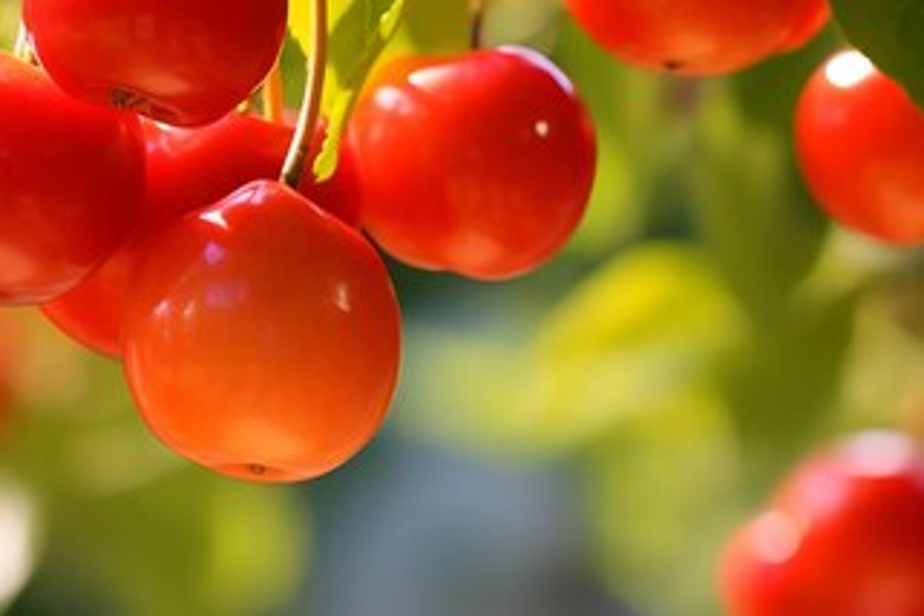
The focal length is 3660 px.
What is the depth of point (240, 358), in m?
0.26
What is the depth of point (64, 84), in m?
0.27
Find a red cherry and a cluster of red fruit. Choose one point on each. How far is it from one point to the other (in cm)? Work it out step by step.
Red cherry: at (174, 197), depth ~ 27.6 cm
Cluster of red fruit: at (202, 185), depth ~ 27.6 cm
Gap in the image plane ~ 0.2 cm
Depth gap = 27.6 - 27.6 = 0.0 cm
Straight-line distance = sqrt(gap in the image plane**2 + depth gap**2) = sqrt(0.2**2 + 0.0**2) = 0.2 cm
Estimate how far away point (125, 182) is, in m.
0.27
